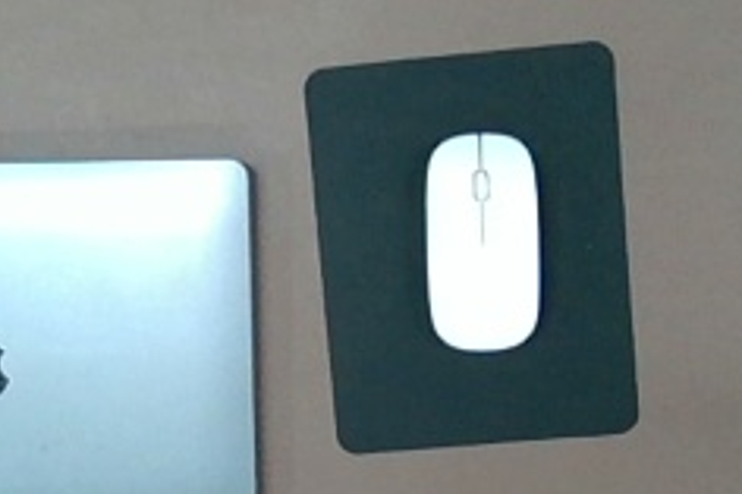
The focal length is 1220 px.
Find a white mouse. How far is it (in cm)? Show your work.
Pixel: (482, 184)
Edge pixels: (482, 133), (482, 350)
Size in pixels = 350 - 133 = 217 px
True size ≈ 11.4 cm
Depth = focal length · true size / size in pixels = 1220 · 11.4 / 217 = 64.1 cm
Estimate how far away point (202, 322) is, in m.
0.657
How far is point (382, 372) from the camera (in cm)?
66.3
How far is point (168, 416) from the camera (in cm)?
66.5
